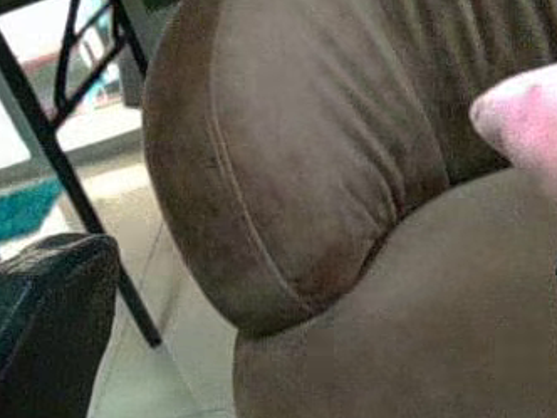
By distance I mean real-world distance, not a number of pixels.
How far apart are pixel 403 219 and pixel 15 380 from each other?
0.69m

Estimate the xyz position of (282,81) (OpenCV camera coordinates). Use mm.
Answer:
(4, -119, 639)

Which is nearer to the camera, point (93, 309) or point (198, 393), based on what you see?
point (93, 309)

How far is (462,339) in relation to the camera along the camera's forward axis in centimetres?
52.6

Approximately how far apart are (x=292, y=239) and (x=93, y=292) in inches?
20.49

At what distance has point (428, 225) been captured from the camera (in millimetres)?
709

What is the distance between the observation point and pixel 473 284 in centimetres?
57.6

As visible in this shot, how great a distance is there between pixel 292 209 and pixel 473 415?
0.23m

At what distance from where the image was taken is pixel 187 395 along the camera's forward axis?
1.16 m

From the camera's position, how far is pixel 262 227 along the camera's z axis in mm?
594

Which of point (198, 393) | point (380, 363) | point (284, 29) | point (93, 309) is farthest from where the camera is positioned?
point (198, 393)

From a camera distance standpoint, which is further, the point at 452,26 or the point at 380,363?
the point at 452,26

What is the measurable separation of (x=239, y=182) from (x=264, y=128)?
0.06m

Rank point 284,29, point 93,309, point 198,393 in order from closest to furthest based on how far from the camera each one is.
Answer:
1. point 93,309
2. point 284,29
3. point 198,393

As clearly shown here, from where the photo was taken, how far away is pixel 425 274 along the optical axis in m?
0.62

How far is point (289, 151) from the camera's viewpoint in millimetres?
619

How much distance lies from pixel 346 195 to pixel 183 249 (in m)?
0.17

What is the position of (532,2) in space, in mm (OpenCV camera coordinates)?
(263, -213, 697)

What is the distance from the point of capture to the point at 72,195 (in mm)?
1147

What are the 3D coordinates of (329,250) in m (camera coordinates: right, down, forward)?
(0.048, 0.039, 0.645)

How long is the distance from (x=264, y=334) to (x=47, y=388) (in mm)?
586

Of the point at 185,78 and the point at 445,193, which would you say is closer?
the point at 185,78

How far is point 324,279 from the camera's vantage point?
642 mm
